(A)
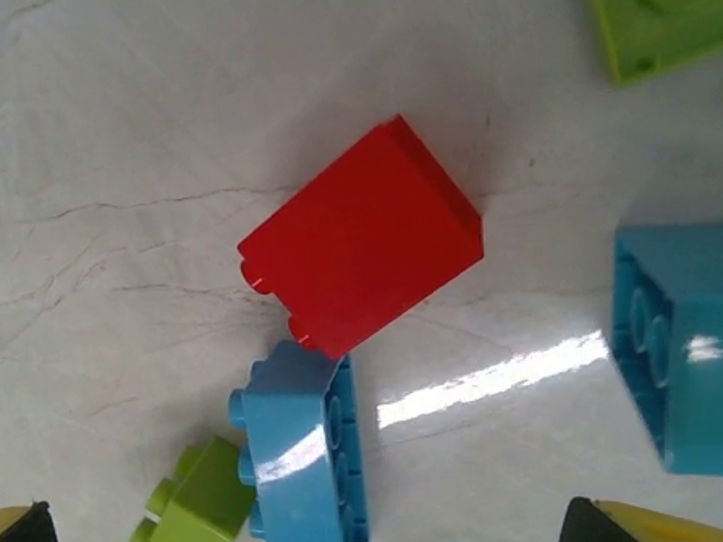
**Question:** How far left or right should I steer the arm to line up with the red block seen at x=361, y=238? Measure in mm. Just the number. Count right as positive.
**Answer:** 11

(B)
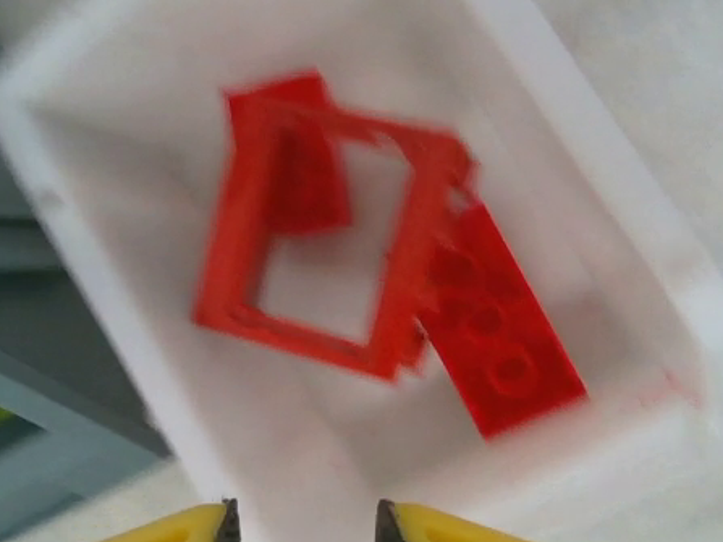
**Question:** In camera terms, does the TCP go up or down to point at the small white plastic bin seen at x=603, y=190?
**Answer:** up

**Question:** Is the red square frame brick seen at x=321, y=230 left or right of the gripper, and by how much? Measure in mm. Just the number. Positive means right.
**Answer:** 6

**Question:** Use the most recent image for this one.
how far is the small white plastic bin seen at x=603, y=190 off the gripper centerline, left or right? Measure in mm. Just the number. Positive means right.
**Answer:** 58

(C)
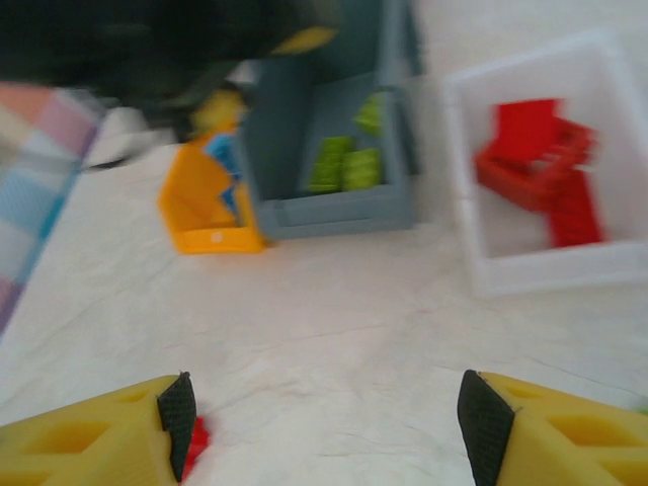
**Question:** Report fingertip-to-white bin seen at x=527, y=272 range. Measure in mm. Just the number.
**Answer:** 234

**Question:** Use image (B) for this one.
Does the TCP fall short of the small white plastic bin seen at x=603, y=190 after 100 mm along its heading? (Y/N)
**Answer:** N

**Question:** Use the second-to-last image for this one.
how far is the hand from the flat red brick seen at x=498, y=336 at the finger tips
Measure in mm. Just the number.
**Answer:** 106

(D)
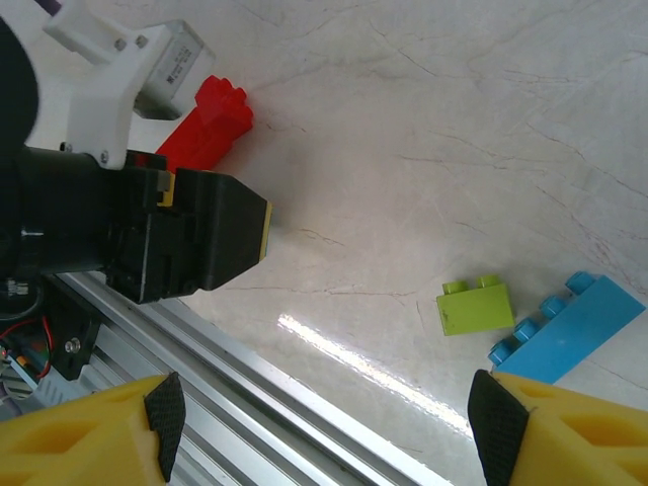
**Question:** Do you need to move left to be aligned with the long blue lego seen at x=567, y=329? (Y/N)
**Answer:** N

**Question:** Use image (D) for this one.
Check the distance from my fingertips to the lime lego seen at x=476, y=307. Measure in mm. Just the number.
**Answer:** 115

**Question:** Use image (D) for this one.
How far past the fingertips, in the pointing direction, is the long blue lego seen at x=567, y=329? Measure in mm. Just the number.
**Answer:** 66

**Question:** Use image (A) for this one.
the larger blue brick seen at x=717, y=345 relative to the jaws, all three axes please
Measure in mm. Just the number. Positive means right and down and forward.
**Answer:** 64, -23, 17

